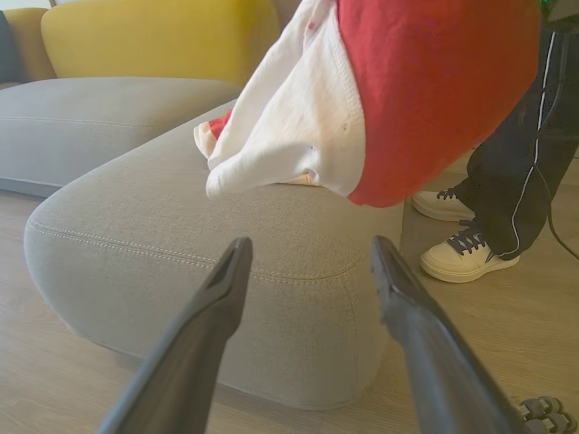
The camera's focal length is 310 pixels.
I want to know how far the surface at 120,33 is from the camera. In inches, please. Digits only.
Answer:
50.6
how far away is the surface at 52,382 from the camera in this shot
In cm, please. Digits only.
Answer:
63.3
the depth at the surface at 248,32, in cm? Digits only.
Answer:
113.0
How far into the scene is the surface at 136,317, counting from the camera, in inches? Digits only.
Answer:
17.7
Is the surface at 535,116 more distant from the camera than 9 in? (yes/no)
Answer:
Yes
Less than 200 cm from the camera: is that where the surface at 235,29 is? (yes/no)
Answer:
Yes
